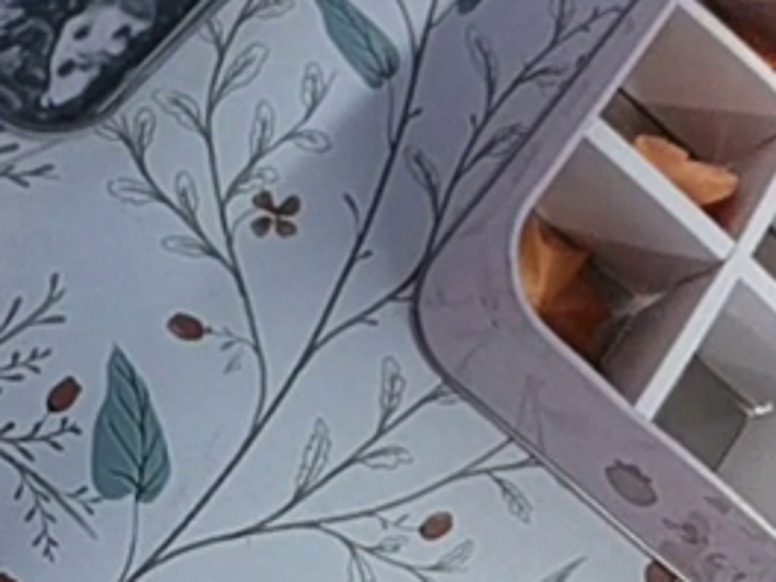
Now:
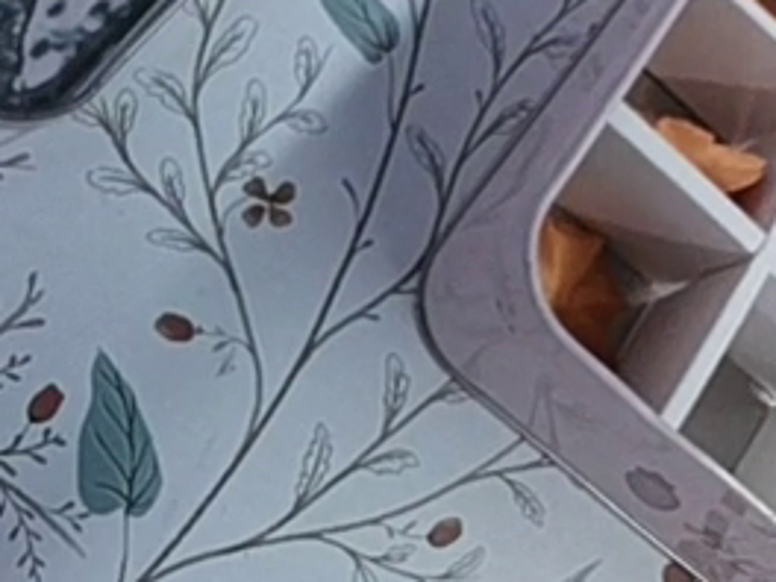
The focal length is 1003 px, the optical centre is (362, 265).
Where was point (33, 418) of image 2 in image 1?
[52, 408]
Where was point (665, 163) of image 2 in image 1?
[641, 176]
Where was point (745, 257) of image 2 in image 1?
[715, 264]
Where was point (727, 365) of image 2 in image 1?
[701, 369]
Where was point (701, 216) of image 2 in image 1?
[674, 226]
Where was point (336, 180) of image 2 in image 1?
[338, 195]
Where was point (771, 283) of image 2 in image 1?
[742, 290]
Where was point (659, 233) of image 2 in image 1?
[636, 243]
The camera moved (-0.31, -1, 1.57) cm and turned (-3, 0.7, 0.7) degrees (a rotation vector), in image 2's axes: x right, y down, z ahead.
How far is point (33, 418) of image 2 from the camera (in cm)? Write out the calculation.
Match in image 1: (52, 408)
Lens distortion: too large to triangulate
Depth by eye ≈ 19.2 cm
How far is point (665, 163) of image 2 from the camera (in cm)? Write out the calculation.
Match in image 1: (641, 176)
Lens distortion: too large to triangulate
Depth by eye ≈ 17.9 cm
